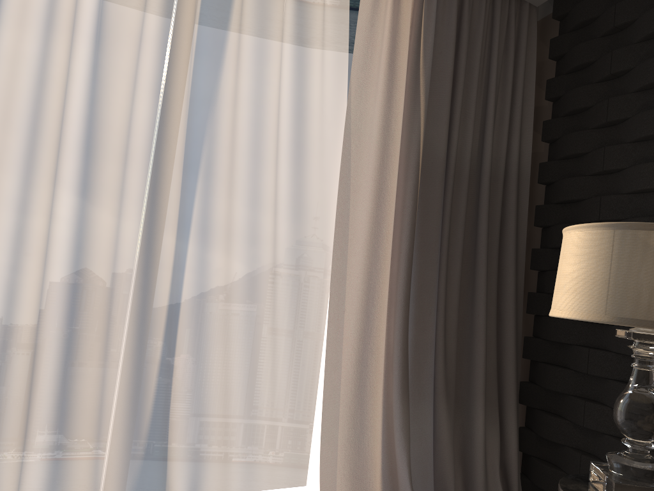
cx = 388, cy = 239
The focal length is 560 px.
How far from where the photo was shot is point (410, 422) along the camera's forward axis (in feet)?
7.29

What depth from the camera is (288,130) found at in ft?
6.96

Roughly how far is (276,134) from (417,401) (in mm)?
1168

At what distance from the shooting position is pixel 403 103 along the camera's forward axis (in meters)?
2.29

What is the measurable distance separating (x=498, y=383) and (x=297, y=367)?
946 mm

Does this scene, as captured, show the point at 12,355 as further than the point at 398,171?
No

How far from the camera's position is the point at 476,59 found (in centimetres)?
255

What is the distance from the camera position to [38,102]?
1.62 metres

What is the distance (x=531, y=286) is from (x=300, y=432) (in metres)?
1.26

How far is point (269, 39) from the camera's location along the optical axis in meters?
2.02

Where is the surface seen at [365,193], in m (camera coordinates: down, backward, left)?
(-0.18, -2.23, 0.09)

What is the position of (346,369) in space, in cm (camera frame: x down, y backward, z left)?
(50, -217, 16)

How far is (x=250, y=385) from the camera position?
1988mm

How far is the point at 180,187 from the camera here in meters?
1.84

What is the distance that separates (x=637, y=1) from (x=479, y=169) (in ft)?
2.98

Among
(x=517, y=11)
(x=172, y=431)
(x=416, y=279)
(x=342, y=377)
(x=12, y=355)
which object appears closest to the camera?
(x=12, y=355)

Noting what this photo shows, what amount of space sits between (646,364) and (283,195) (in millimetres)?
1350

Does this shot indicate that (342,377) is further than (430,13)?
No

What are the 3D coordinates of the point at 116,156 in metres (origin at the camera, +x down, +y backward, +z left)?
(-0.25, -1.71, 0.83)

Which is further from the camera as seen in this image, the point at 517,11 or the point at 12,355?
the point at 517,11

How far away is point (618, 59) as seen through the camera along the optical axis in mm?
2242

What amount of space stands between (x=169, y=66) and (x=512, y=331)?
5.67 feet

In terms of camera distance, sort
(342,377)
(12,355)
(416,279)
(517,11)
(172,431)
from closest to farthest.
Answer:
1. (12,355)
2. (172,431)
3. (342,377)
4. (416,279)
5. (517,11)
